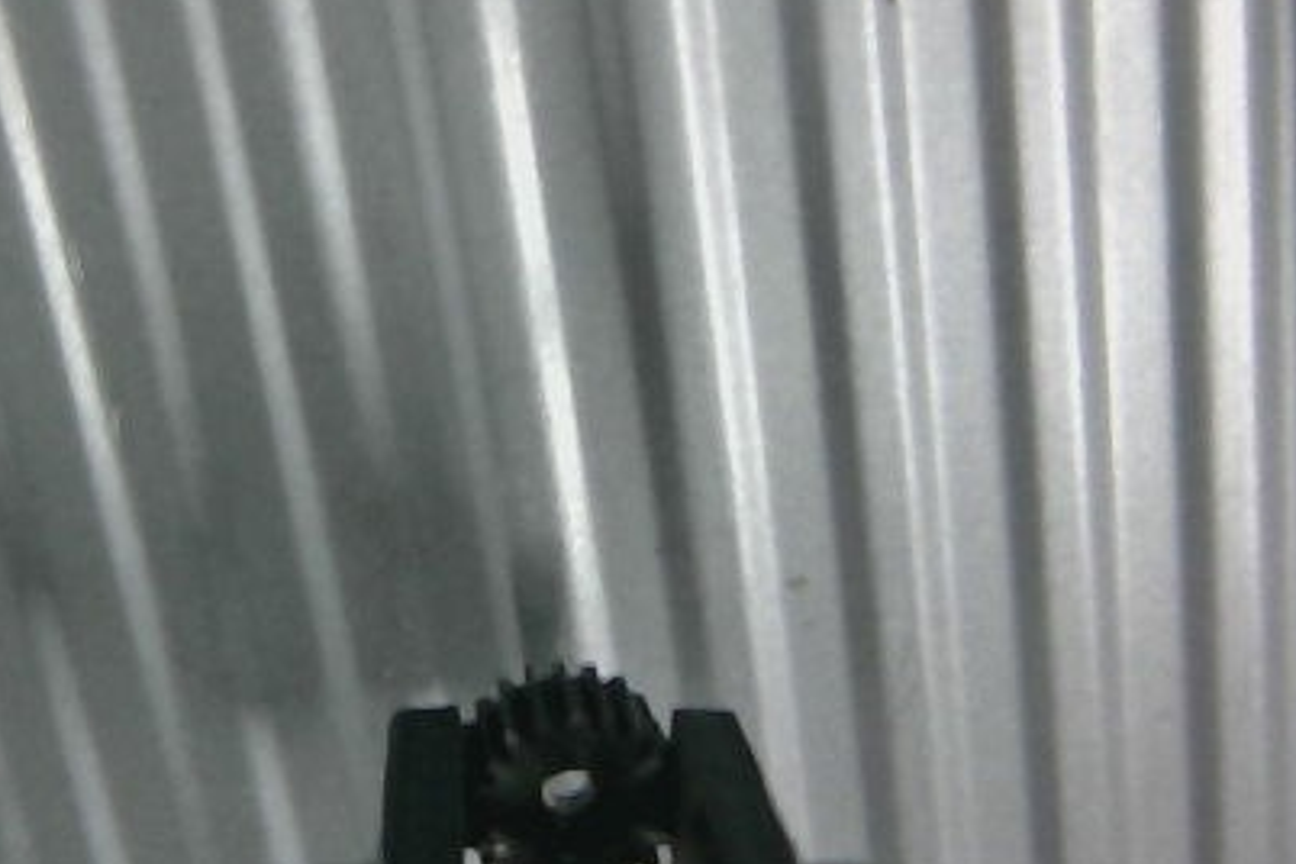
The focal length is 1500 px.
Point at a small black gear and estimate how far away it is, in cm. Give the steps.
Location: (565, 749)
Edges: (472, 785), (665, 785)
Size in the image = 665 − 472 = 193 px
Actual size ≈ 1.8 cm
Distance from the camera = focal length × actual size / size in the image = 1500 × 1.8 / 193 = 14.0 cm
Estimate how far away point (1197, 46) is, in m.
0.160
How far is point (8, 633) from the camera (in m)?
0.166
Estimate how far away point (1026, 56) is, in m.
0.159
